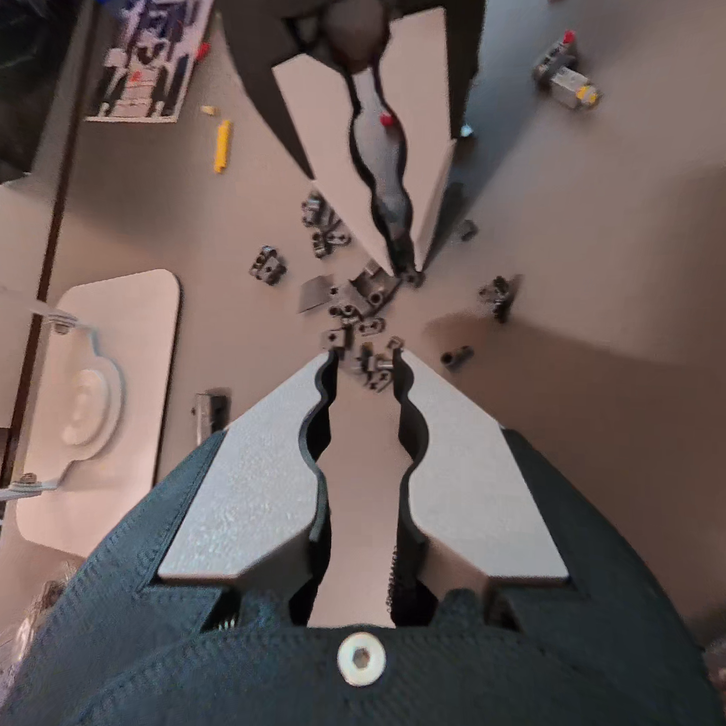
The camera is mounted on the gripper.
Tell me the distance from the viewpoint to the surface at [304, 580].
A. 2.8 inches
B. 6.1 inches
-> A
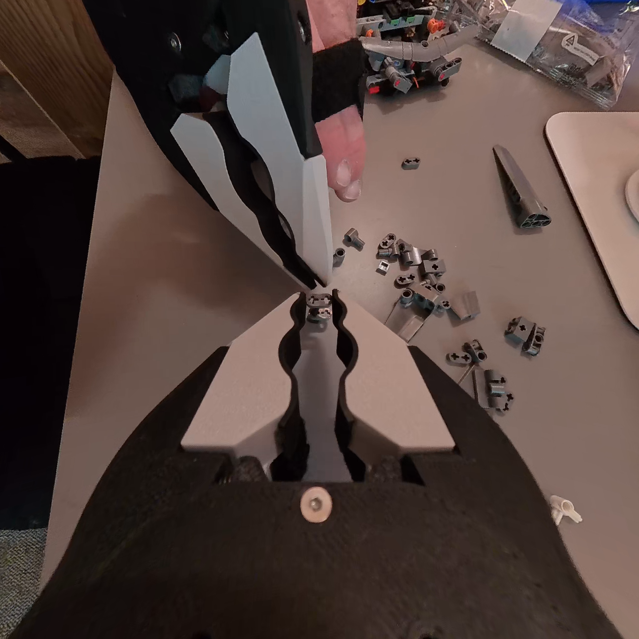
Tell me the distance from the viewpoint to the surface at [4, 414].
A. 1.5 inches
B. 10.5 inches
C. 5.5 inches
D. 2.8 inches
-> B
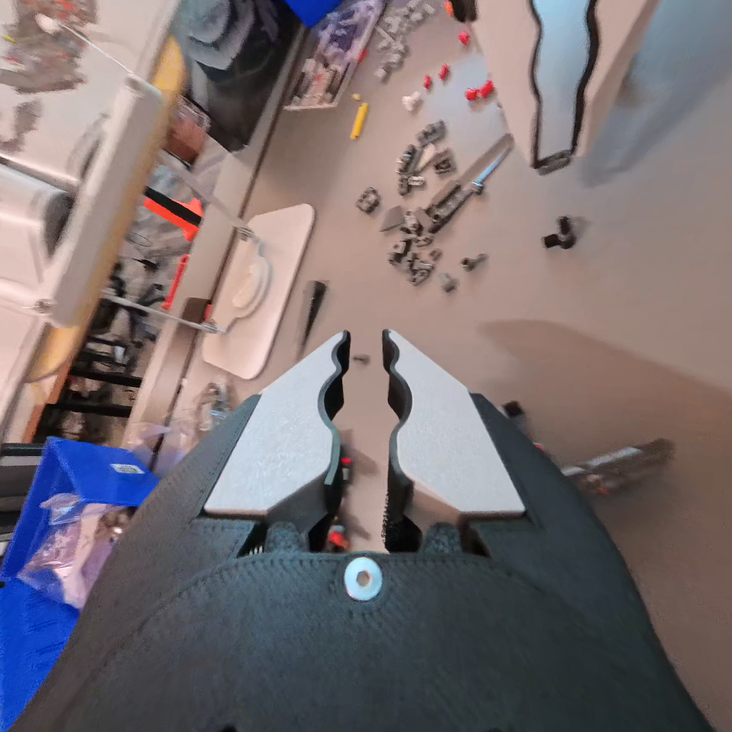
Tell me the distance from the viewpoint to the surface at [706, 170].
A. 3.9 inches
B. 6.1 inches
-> B
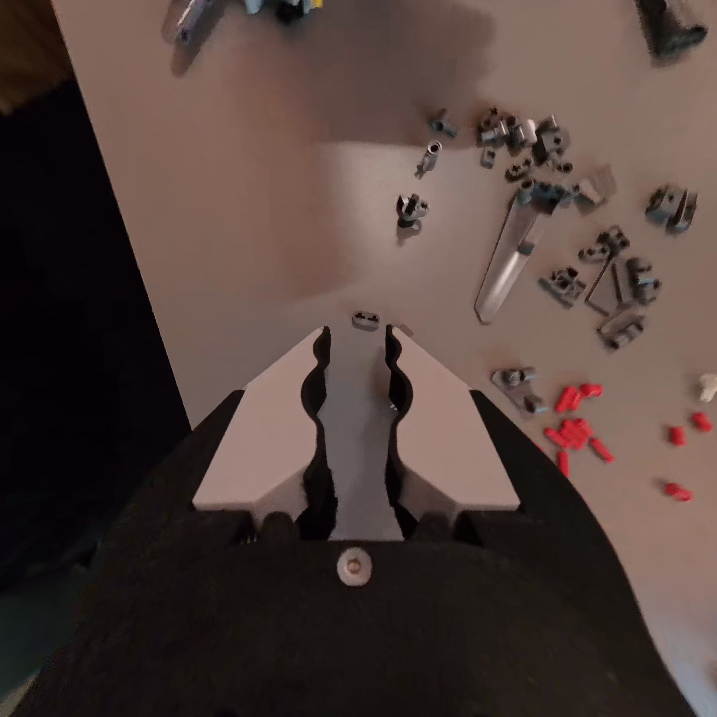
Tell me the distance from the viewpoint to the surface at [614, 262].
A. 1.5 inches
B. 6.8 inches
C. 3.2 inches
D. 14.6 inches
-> B
